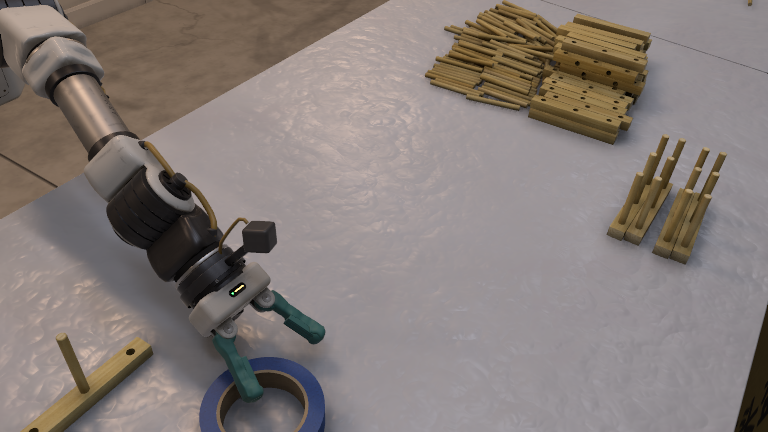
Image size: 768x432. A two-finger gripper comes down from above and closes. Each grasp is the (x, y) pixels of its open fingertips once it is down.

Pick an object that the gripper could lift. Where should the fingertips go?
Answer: [[693, 184], [706, 226]]

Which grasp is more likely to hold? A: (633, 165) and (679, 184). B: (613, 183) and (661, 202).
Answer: A

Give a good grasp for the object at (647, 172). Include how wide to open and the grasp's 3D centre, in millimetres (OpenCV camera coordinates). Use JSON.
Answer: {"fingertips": [[635, 168], [674, 183]], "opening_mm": 50, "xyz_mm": [347, -51, 813]}

